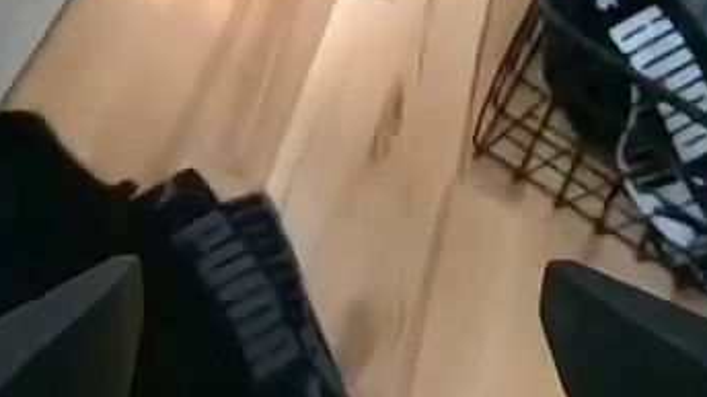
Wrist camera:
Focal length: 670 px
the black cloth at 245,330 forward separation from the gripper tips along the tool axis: 15 centimeters
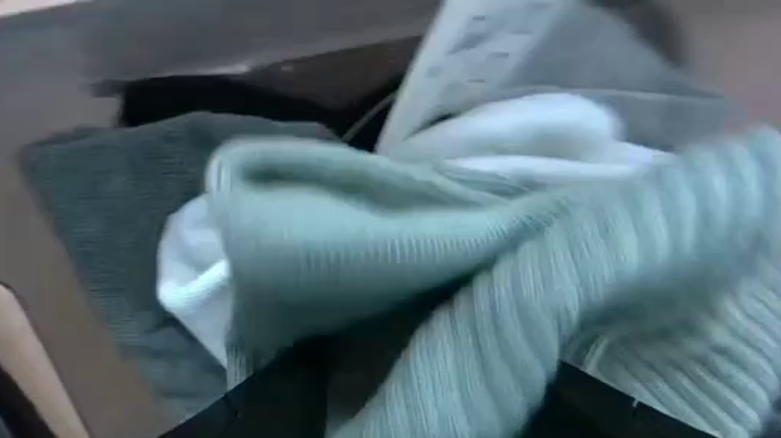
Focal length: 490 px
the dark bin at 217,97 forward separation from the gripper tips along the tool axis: 6 centimeters
